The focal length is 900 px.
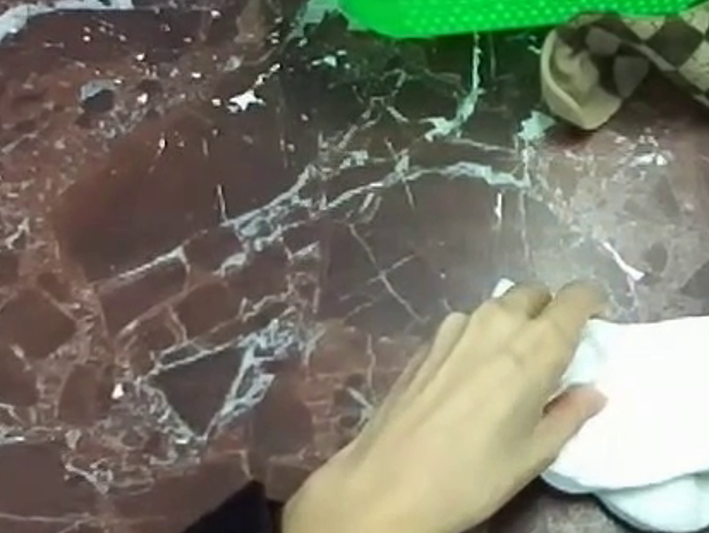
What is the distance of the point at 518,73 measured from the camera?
515mm

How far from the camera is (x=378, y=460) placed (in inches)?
13.31

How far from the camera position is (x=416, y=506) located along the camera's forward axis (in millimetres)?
328

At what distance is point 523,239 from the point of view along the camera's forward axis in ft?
1.584

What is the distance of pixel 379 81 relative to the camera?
0.528 m

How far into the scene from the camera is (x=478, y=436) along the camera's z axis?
33.4 centimetres

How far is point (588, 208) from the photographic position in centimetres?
48.1

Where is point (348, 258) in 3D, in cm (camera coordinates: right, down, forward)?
(-0.2, -0.4, 49.7)

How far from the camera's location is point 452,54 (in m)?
0.527

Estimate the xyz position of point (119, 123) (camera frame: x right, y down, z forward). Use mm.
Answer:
(-116, -73, 541)

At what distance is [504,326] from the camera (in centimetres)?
35.3

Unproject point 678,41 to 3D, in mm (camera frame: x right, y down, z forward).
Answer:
(159, -115, 441)
